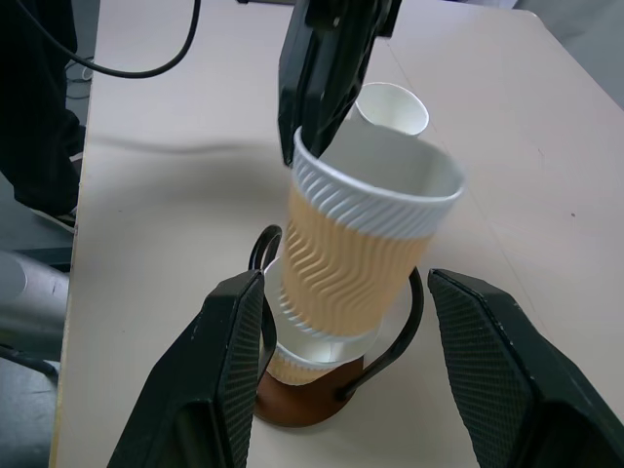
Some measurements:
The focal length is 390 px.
Input: please estimate depth for the point at [312, 135]
A. 15.3 centimeters
B. 29.3 centimeters
Output: A.
Input: Distance from the point at [114, 339] to the point at [427, 162]?
A. 10.0 centimeters
B. 15.7 centimeters
C. 24.6 centimeters
Output: C.
Input: the point at [343, 197] vs the point at [114, 339], which is further away
A. the point at [343, 197]
B. the point at [114, 339]
Output: B.
Input: Tell me the distance from the viewpoint to the point at [427, 162].
A. 18.6 centimeters
B. 8.6 centimeters
Output: A.
Input: Tell me how far into the scene the point at [340, 20] sits, measured from the camera.
A. 14.4 centimeters
B. 4.9 centimeters
C. 8.4 centimeters
D. 2.8 centimeters
Output: A.
Input: distance from camera to the point at [374, 271]?
A. 31.3 centimeters
B. 15.9 centimeters
Output: B.
